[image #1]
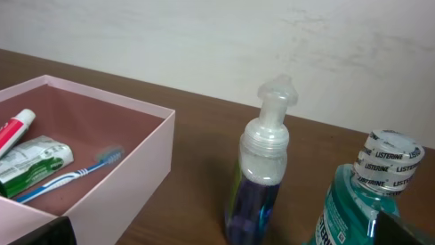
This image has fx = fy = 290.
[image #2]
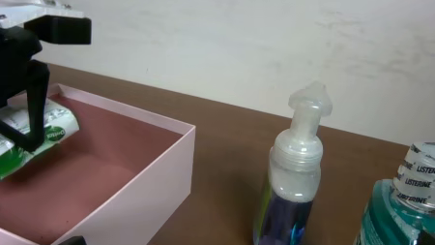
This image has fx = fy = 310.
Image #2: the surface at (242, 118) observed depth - 597 millimetres
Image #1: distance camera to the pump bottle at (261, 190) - 256 millimetres
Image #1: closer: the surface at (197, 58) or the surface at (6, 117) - the surface at (6, 117)
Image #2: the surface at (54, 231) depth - 310 millimetres
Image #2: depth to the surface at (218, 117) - 590 millimetres
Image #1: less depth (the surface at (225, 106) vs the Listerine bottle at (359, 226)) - the Listerine bottle at (359, 226)
